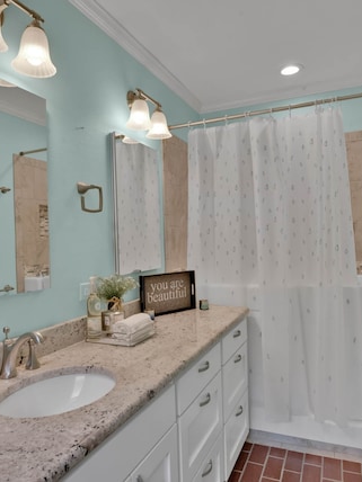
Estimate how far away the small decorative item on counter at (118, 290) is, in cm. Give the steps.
Endpoints: (94, 285), (137, 285)
True size ~ 21.3 cm
Apparent size = 137 - 94 = 43 px
Focal length ~ 350 px
Distance from the camera = focal length * true size / apparent size = 350 * 21.3 / 43 = 173.4 cm
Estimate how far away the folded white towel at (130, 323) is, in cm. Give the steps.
Endpoints: (112, 332), (151, 316)
True size ~ 19.2 cm
Apparent size = sqrt((151 - 112)**2 + (332 - 316)**2) = 42 px
Distance from the camera = focal length * true size / apparent size = 350 * 19.2 / 42 = 160.0 cm
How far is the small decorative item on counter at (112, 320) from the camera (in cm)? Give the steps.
Endpoints: (107, 310), (107, 334)
True size ~ 11.1 cm
Apparent size = 334 - 310 = 24 px
Distance from the camera = focal length * true size / apparent size = 350 * 11.1 / 24 = 161.9 cm
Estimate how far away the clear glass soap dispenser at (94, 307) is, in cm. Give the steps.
Endpoints: (94, 276), (94, 338)
True size ~ 29.7 cm
Apparent size = 338 - 276 = 62 px
Distance from the camera = focal length * true size / apparent size = 350 * 29.7 / 62 = 167.7 cm
